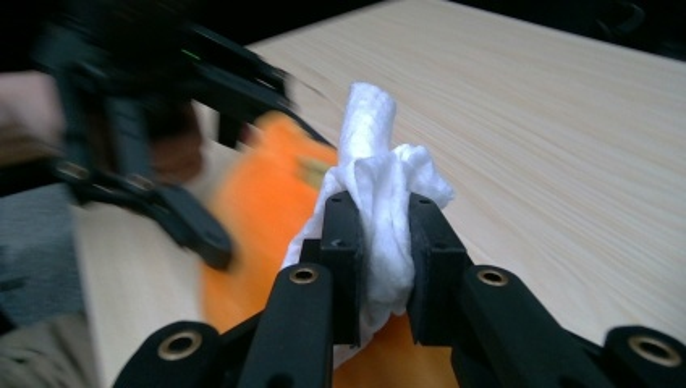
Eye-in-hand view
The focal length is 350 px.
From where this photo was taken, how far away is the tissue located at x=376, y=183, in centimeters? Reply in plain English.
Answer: Along the camera's viewing axis, the tissue located at x=376, y=183 is 9.4 centimeters out.
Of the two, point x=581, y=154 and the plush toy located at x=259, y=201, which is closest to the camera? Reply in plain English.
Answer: Comparing point x=581, y=154 and the plush toy located at x=259, y=201, the smaller distance from the camera belongs to the plush toy located at x=259, y=201.
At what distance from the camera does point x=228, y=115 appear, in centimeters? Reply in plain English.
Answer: The distance from the camera to point x=228, y=115 is 18.7 centimeters.
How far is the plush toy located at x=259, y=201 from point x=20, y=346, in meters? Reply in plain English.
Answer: Straight-line distance, the plush toy located at x=259, y=201 to point x=20, y=346: 0.354 meters.
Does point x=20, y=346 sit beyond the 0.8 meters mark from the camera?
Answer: no
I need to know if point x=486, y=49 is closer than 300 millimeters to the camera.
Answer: no
